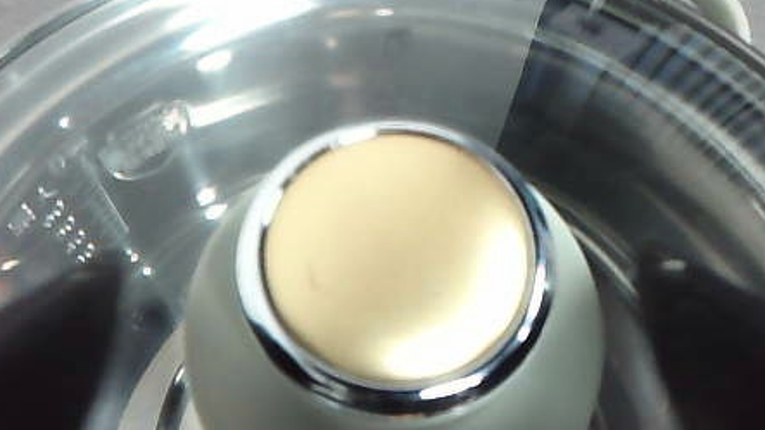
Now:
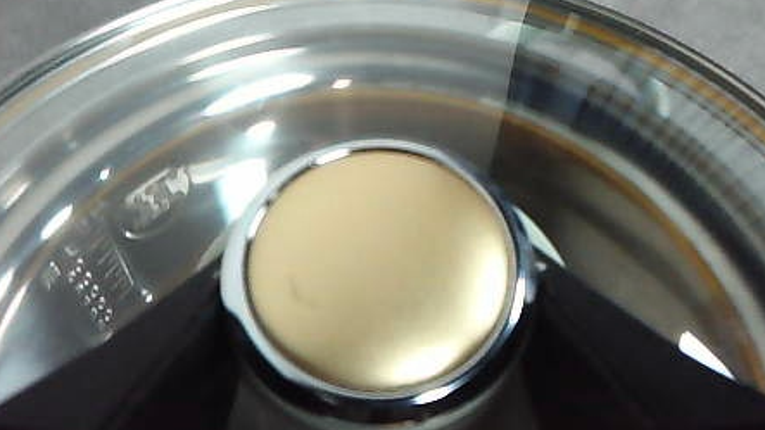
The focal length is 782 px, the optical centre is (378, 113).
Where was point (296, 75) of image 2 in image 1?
[302, 4]
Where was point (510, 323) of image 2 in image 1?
moved
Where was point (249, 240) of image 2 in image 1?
moved
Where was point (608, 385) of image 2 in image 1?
on the gripper
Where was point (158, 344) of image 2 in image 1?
on the gripper
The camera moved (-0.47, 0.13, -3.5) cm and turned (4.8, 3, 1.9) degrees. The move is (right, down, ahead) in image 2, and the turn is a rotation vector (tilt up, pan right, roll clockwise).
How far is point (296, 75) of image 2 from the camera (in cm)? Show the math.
In image 1: (302, 4)
Lens distortion: small
With the camera's turn undone = (302, 4) rotated by (-4.8, -3, -1.9) degrees = (259, 73)
Disparity in x = 259 - 296 = -37 px
Pixels from centre = 259 - 378 = -119 px
Depth = (focal length * move right - pixels from centre * move ahead) / disparity = (782 * (-0.47) - (-119) * (-3.5)) / (-37) = (-367.54 - 416.5) / (-37) = -784.04 / (-37) = 21.2 cm
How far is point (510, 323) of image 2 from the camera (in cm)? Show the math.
In image 1: it moved, so can't triangulate
Estimated depth ~ 9.7 cm
